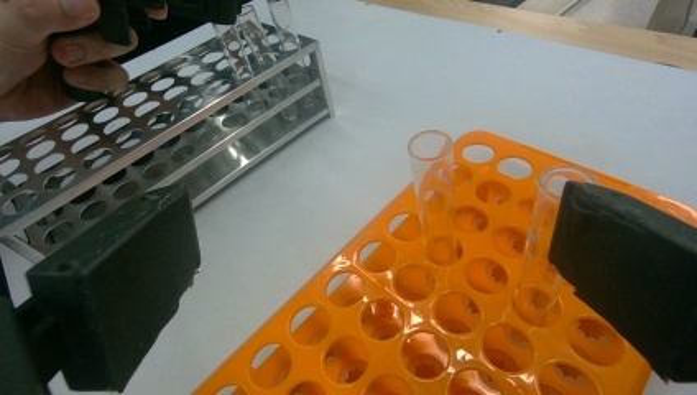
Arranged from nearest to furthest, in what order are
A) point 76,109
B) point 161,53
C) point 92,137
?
point 92,137 → point 76,109 → point 161,53

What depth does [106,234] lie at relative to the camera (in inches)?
2.46

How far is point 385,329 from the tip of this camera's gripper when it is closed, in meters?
0.065

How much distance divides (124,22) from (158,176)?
0.326 feet

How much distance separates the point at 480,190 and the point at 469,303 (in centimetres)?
6.7

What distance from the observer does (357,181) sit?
10.85 inches

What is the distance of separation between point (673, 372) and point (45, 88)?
0.355m

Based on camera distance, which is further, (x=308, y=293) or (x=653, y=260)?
(x=308, y=293)

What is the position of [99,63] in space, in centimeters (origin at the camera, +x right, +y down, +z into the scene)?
(-18.0, -9.8, 25.7)

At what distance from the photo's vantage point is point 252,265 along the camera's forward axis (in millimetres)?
240

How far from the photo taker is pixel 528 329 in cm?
13.9

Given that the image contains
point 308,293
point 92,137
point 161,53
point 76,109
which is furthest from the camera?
point 161,53

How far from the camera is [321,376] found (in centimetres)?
14.1

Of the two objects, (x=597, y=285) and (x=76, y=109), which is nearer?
(x=597, y=285)

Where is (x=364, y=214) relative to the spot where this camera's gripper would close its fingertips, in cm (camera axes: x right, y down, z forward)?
(0.3, 0.3, 14.1)

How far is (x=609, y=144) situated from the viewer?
25.8cm

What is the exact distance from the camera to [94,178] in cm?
21.6

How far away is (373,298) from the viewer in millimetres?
159

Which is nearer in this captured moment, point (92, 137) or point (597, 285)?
point (597, 285)

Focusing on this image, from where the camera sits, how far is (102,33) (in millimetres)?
223

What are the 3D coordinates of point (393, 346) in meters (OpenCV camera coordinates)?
(0.019, 0.060, 0.144)

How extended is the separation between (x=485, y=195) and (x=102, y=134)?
251 mm

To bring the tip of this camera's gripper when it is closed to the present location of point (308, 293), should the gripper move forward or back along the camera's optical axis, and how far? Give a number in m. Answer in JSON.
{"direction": "forward", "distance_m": 0.054}

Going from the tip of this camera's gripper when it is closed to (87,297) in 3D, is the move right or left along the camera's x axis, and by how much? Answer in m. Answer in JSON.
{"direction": "left", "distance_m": 0.048}

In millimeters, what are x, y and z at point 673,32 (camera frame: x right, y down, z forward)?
(1094, -558, 1194)

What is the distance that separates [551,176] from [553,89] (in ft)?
0.830

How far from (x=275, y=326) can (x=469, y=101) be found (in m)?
0.257
